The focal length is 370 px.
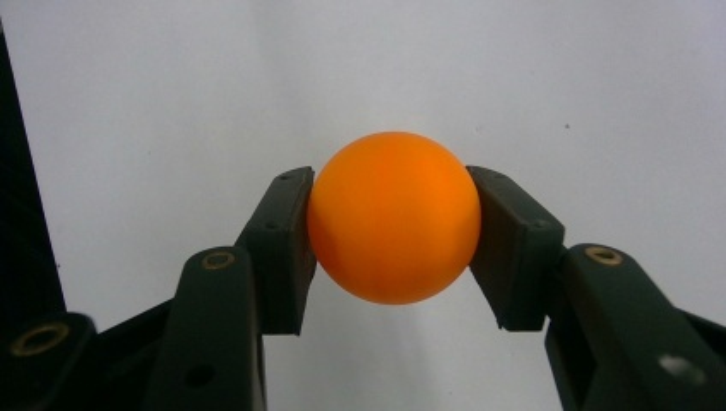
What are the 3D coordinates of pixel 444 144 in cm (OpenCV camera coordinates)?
(4.4, -3.3, 19.8)

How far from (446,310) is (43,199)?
234mm

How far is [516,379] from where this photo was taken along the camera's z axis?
18.6 cm

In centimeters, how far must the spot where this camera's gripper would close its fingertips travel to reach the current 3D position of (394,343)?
10.1

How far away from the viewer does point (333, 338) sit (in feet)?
0.637

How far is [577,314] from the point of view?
67 mm

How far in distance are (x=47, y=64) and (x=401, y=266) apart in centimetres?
25.5

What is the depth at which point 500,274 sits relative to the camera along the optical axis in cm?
8.6

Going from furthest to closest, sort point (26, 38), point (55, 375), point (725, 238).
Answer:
point (26, 38) > point (725, 238) > point (55, 375)

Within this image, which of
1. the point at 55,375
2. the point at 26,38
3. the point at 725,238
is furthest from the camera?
the point at 26,38

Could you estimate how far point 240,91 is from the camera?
208 millimetres

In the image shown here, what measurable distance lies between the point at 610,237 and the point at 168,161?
0.240m

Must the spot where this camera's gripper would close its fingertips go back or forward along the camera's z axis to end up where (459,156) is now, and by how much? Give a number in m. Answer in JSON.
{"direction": "forward", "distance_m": 0.084}

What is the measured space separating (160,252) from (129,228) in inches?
0.90

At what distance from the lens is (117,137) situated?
211 millimetres

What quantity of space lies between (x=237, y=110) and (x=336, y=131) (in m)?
0.058

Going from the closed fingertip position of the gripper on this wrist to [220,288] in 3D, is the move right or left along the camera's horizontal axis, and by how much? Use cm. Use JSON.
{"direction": "left", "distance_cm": 3.4}

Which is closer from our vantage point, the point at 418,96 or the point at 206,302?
the point at 206,302

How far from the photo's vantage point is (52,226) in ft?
0.688

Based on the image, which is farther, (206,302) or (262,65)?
(262,65)

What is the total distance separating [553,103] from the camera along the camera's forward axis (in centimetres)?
19.6

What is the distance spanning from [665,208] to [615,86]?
2.67 inches

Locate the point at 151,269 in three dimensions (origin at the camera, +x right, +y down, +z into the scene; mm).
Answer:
(-116, 35, 204)

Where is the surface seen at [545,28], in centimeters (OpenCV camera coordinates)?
(10.0, -9.7, 20.0)

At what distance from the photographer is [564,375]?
71 millimetres

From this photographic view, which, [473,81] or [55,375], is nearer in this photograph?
[55,375]

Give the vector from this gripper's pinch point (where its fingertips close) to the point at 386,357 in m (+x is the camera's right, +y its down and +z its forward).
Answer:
(0.004, 0.069, 0.079)
